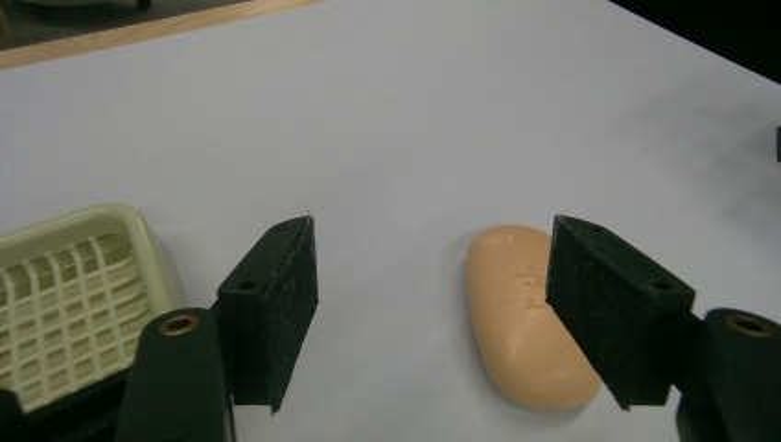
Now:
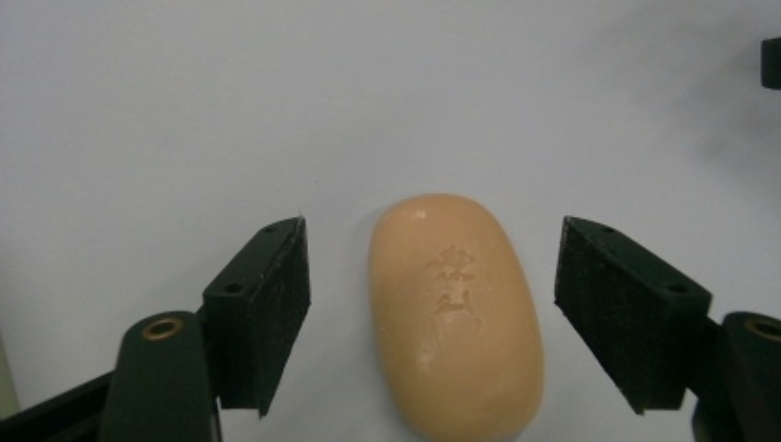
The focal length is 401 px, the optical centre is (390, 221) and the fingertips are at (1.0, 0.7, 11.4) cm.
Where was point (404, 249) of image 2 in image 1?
[496, 263]
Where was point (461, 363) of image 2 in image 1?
[545, 346]
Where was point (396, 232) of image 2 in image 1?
[489, 250]
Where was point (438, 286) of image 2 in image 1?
[525, 291]
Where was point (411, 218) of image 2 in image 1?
[500, 240]
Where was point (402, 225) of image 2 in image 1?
[493, 245]
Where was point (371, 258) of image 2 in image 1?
[467, 269]
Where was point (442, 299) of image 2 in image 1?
[529, 300]
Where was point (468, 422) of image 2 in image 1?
[549, 391]
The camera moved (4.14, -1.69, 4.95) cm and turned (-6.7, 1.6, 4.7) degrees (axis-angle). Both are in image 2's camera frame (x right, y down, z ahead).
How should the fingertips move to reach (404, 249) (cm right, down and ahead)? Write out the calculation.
In image 1: (496, 263)
Lens distortion: small
Corrected for the turn = (496, 263) rotated by (6.7, -1.6, -4.7) degrees = (485, 208)
Parallax in x = 485 - 404 = 81 px
Pixels from centre = 485 - 390 = 95 px
Depth = (focal length * move right - pixels from centre * move ahead) / parallax = (401 * 4.14 - 95 * 4.95) / 81 = (1660.14 - 470.25) / 81 = 1189.89 / 81 = 14.7 cm
Right of the camera = (x - centre x) * depth / focal length = (404 - 390) * 14.7 / 401 = 0.5 cm
Down from the camera = (y - centre y) * depth / focal length = (249 - 221) * 14.7 / 401 = 1.0 cm
From the fingertips = (right, down, depth) - fingertips = (0.5, 1.0, 14.7) - (1.0, 0.7, 11.4) = (-0.5, 0.3, 3.3) cm
If I closed now, would that point be between the fingertips? no
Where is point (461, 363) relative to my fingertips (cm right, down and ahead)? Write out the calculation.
In image 1: (545, 346)
Lens distortion: small
Corrected for the turn = (545, 346) rotated by (6.7, -1.6, -4.7) degrees = (536, 283)
Parallax in y = 283 - 363 = -80 px
Pixels from centre = 283 - 221 = 62 px
Depth = (focal length * move down - pixels from centre * move ahead) / parallax = (401 * (-1.69) - 62 * 4.95) / (-80) = (-677.69 - 306.9) / (-80) = -984.59 / (-80) = 12.3 cm
Right of the camera = (x - centre x) * depth / focal length = (461 - 390) * 12.3 / 401 = 2.2 cm
Down from the camera = (y - centre y) * depth / focal length = (363 - 221) * 12.3 / 401 = 4.4 cm
From the fingertips = (right, down, depth) - fingertips = (2.2, 4.4, 12.3) - (1.0, 0.7, 11.4) = (1.2, 3.7, 0.9) cm
If I closed now, would that point be between the fingertips? no
